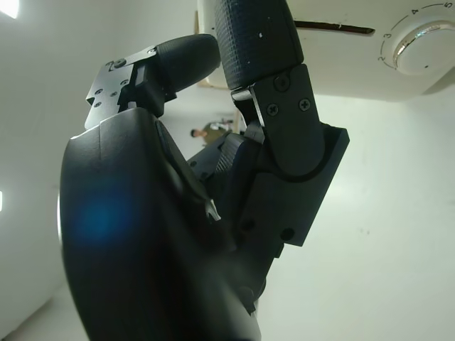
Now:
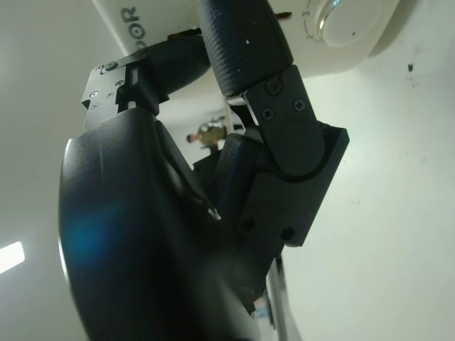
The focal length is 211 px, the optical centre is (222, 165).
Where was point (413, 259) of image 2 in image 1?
[415, 298]
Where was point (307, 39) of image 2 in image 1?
[378, 60]
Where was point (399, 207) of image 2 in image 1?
[414, 245]
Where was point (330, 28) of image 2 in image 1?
[408, 56]
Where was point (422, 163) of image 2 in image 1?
[451, 206]
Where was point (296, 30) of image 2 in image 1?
[370, 48]
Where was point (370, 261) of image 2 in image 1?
[365, 293]
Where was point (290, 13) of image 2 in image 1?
[373, 31]
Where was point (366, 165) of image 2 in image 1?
[388, 199]
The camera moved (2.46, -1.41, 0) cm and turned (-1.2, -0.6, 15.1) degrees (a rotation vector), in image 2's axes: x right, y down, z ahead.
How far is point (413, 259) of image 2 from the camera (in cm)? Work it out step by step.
Same point in image 1: (415, 298)
Lens distortion: too large to triangulate
Depth by eye ≈ 14.9 cm
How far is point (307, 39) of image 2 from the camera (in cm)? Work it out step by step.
Same point in image 1: (378, 60)
Lens distortion: small
Corrected for the turn = (378, 60) rotated by (1.2, 0.6, -15.1) degrees = (349, 15)
Shift in x = 349 - 307 = 42 px
Pixels from centre = 349 - 222 = 127 px
Depth = (focal length × move right - pixels from centre × move ahead) / shift = (211 × 2.46 - 127 × 0) / 42 = (519.06 - 0) / 42 = 519.06 / 42 = 12.4 cm
